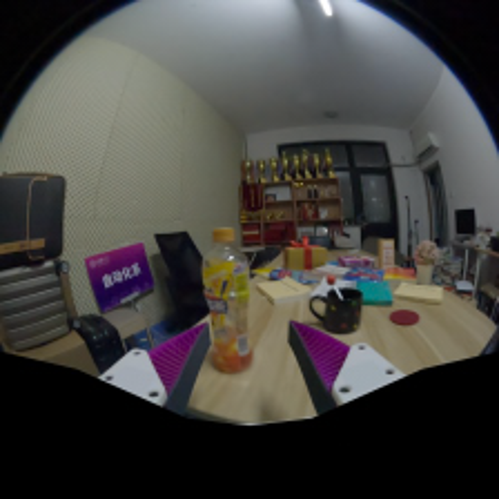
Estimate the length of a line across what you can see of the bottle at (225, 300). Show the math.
Actual size ≈ 5.5 cm
Endpoints: (208, 301), (248, 299)
Size in the image = √((248 − 208)² + (301 − 299)²) = 40 px
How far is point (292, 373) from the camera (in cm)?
25.2
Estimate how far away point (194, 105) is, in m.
1.998
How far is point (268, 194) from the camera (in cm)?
340.7
